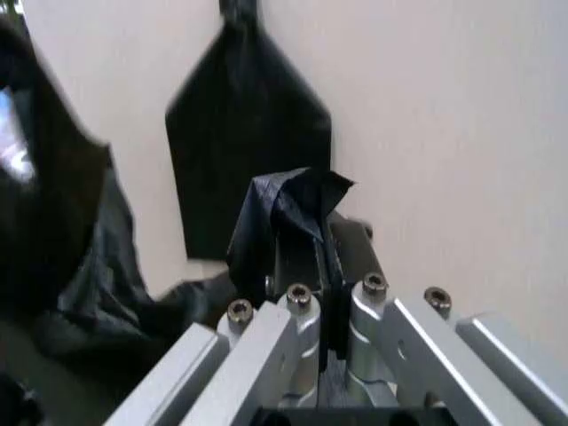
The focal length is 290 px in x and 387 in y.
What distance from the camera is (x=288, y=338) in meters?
0.078

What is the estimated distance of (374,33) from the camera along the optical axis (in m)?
0.425

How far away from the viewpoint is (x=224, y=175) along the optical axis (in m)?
0.535

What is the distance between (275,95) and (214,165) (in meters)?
0.154

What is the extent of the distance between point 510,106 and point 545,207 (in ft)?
0.423

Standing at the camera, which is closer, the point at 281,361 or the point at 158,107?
the point at 281,361

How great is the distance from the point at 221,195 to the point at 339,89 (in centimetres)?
25.9

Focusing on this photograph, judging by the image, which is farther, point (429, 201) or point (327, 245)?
point (429, 201)

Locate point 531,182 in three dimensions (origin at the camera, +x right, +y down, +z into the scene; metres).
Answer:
(0.367, -0.036, 0.418)

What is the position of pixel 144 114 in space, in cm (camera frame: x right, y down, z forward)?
(-29.0, -15.9, 60.8)

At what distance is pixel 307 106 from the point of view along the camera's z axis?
0.458 meters

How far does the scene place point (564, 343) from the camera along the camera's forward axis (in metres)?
0.471

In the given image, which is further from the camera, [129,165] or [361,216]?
[129,165]

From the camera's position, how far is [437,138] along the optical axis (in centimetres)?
44.1

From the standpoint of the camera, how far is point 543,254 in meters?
0.441

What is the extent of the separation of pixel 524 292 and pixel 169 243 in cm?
71.2

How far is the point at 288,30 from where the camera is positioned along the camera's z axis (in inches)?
18.26

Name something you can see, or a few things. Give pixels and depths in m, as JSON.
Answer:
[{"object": "garbage bag", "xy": [293, 209], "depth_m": 0.118}]
